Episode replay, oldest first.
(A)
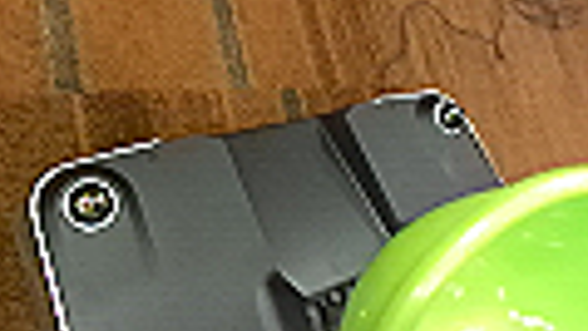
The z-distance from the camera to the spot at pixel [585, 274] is 145 mm.
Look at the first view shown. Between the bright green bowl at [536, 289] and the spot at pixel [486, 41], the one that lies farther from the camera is the spot at pixel [486, 41].
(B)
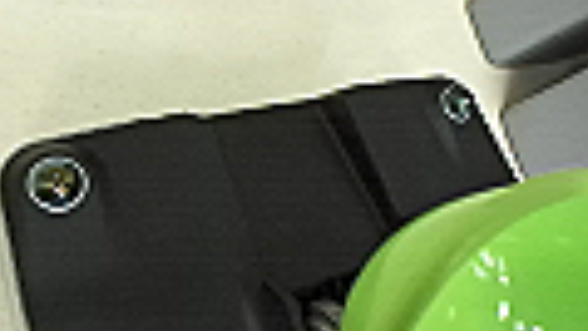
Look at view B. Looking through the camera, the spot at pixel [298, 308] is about 397 mm away.
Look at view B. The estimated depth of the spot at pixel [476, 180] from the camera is 629 mm.
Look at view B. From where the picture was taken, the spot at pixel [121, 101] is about 763 mm away.
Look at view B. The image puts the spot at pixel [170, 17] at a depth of 852 mm.
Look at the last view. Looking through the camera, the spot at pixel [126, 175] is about 444 mm away.
